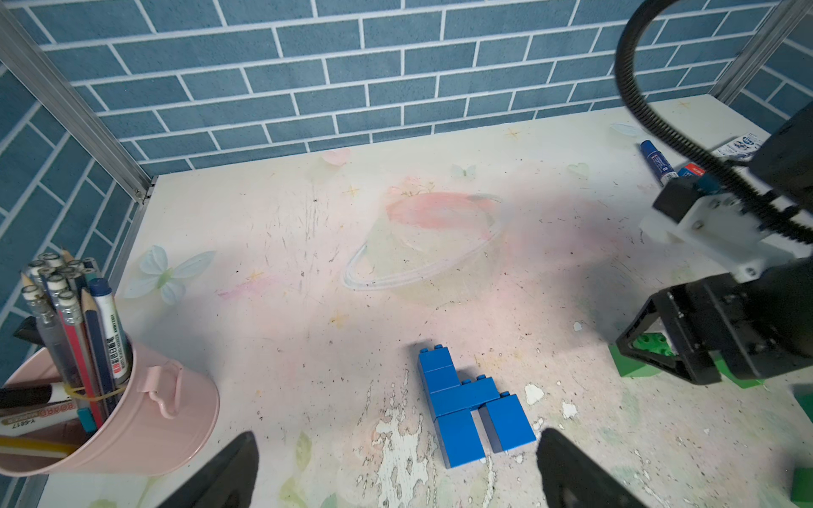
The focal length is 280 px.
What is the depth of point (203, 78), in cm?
42.8
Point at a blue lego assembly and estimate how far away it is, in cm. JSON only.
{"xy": [455, 397], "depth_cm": 27.0}
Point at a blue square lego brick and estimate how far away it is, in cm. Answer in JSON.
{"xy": [458, 438], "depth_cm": 25.3}
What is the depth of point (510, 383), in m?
0.30
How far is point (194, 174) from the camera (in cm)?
49.9
